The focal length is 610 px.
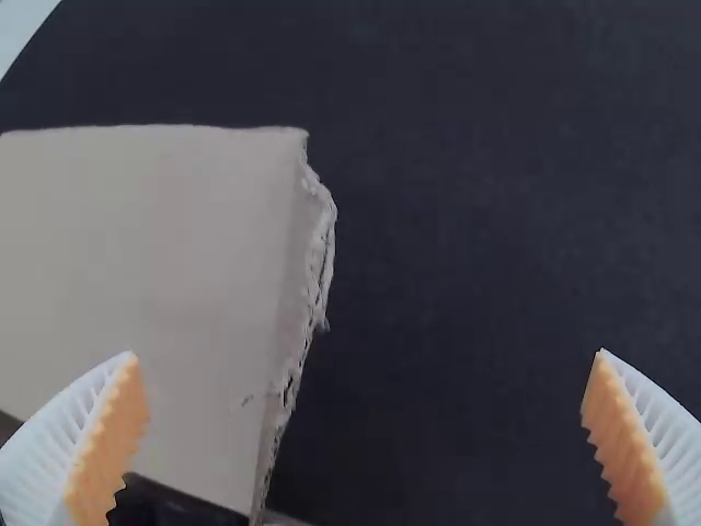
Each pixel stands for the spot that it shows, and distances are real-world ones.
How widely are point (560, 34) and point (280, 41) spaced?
0.722 feet

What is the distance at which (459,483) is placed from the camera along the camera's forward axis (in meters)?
0.264

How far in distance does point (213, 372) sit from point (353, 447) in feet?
0.380

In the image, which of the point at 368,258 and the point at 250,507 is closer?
the point at 250,507

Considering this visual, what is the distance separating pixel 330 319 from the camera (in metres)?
0.320

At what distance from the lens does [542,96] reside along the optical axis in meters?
0.363

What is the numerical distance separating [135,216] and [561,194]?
0.762ft

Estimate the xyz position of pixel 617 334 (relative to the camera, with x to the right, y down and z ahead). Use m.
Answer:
(0.131, 0.030, 0.279)

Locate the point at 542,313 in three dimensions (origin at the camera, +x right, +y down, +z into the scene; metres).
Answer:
(0.093, 0.019, 0.295)

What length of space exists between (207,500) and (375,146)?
0.820ft

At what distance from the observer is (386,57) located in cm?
41.1

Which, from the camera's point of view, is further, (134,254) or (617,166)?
(617,166)

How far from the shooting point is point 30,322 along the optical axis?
217 mm

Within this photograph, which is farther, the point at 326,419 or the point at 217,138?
the point at 326,419

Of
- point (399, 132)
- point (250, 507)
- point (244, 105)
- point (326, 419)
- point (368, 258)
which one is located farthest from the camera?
point (244, 105)

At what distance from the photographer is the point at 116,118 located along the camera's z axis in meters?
0.454

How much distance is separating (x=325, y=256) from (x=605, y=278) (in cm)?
23.2

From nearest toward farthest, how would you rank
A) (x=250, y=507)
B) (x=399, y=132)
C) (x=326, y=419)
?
(x=250, y=507), (x=326, y=419), (x=399, y=132)

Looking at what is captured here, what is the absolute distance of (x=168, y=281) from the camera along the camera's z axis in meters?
0.197

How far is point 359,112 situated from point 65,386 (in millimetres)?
263

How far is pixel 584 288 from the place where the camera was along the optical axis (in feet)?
0.970

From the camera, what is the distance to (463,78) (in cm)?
38.5

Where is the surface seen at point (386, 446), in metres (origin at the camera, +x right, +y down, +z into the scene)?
(0.013, 0.082, 0.281)
